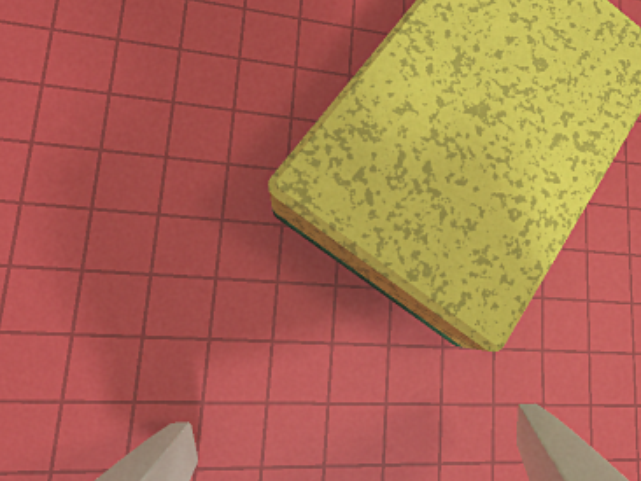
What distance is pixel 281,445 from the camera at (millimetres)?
It's 129mm away.
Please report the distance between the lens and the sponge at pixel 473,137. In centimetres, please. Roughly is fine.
It's about 12cm away.
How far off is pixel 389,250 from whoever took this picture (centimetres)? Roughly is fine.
About 11cm from the camera.
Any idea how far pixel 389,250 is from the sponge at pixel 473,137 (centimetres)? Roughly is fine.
Roughly 4cm in a straight line.
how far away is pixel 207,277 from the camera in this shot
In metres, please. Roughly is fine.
Looks like 0.14m.
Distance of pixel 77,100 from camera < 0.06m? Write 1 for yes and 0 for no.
0
